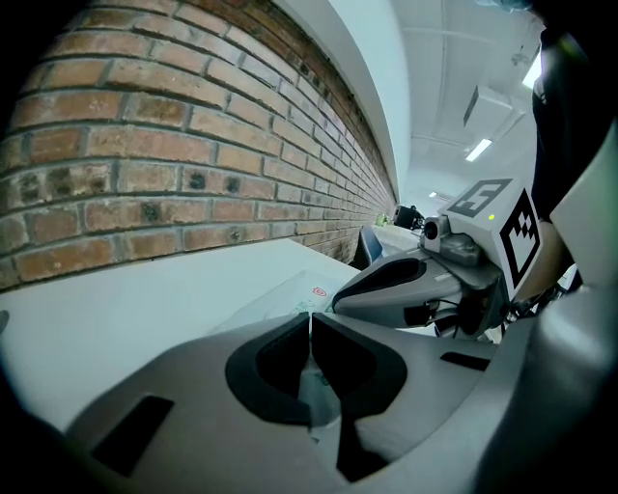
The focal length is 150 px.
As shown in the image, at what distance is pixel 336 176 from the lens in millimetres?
655

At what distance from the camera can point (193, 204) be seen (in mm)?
239

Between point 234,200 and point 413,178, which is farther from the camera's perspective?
point 413,178

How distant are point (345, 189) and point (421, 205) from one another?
13.770 ft

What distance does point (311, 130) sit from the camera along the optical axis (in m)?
0.419

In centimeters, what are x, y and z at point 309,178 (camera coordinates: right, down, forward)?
(0.1, -25.1, 50.3)

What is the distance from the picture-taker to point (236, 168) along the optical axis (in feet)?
0.933

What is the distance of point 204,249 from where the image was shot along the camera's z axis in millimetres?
288

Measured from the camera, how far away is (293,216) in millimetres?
504

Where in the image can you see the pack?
(289, 295)

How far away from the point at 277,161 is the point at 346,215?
0.645 meters

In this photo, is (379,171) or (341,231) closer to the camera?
(341,231)

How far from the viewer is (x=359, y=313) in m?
0.110

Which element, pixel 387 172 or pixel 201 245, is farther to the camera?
pixel 387 172

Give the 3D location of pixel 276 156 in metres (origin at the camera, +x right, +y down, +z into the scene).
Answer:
(-0.089, -0.248, 0.359)

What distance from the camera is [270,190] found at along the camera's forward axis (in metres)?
0.388

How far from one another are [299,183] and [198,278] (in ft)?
1.337

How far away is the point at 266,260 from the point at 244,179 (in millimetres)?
200
